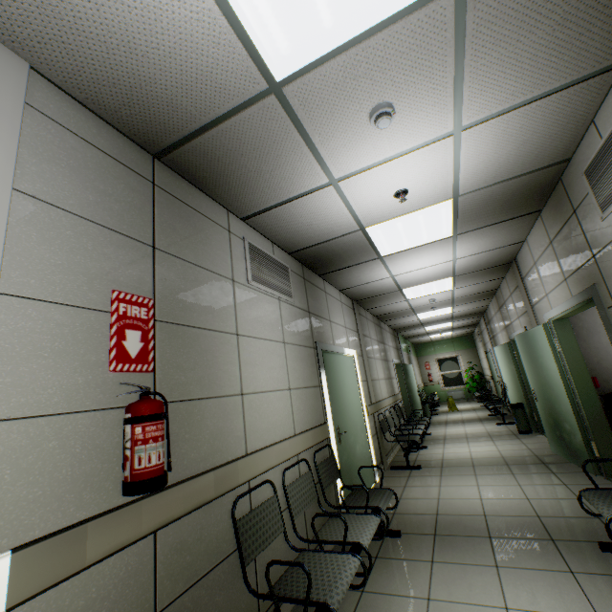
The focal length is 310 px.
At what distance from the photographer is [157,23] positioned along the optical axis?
4.65 ft

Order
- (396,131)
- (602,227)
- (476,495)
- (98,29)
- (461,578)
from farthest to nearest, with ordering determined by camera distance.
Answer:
(476,495) > (602,227) > (461,578) > (396,131) > (98,29)

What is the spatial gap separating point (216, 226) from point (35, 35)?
1.45 m

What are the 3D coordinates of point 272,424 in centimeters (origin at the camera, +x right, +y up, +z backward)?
(-30, -105, -272)

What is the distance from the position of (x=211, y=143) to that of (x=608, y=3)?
92.0 inches

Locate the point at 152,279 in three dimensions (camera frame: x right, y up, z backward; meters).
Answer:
(-0.96, 0.16, -1.91)

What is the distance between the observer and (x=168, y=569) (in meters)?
1.57

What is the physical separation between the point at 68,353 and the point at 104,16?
1519mm

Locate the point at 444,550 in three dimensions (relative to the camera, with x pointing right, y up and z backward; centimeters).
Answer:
(128, -226, -283)

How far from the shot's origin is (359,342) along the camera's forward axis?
6207 millimetres

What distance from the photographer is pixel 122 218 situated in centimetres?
182

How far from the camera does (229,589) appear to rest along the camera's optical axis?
6.20 ft

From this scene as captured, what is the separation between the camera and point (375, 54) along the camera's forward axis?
1685mm

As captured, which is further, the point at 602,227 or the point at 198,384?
the point at 602,227

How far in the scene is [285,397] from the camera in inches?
120

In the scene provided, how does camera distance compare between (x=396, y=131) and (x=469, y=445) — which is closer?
(x=396, y=131)

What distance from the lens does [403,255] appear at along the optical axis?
4508 millimetres

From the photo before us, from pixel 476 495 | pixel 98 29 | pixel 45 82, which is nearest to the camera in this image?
pixel 98 29

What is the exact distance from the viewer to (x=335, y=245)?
387cm

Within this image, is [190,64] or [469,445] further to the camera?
[469,445]

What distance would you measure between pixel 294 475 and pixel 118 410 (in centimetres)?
188

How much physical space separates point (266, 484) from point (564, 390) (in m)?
4.32

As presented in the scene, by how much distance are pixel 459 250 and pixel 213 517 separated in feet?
14.7
